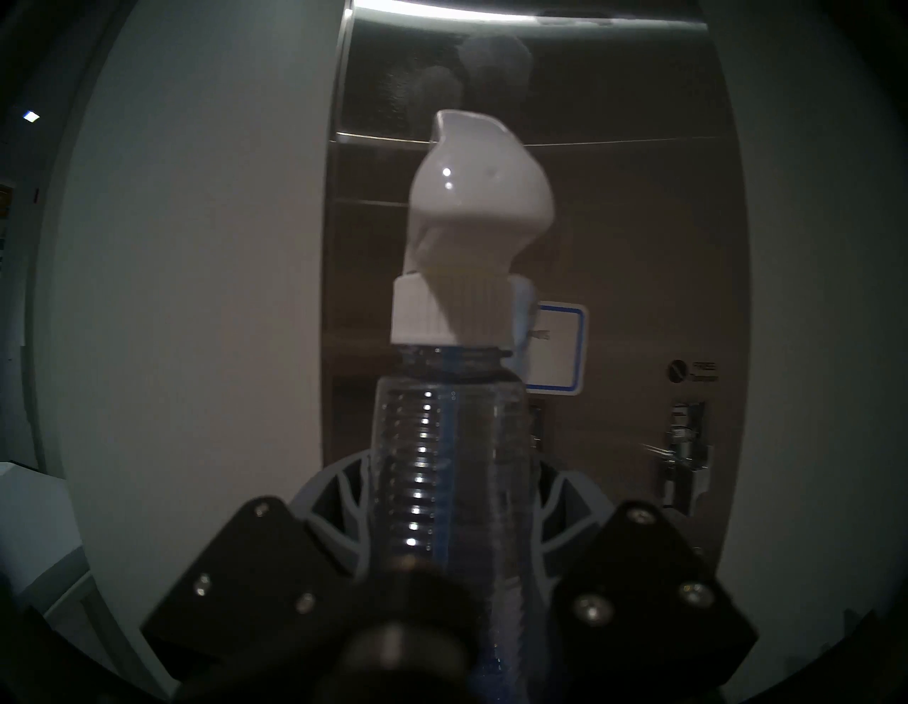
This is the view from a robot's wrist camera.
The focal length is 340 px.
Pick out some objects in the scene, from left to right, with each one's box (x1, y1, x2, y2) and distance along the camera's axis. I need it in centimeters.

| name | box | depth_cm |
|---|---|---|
| white sign | [526, 301, 588, 395] | 21.9 |
| metal door latch | [643, 402, 713, 517] | 23.2 |

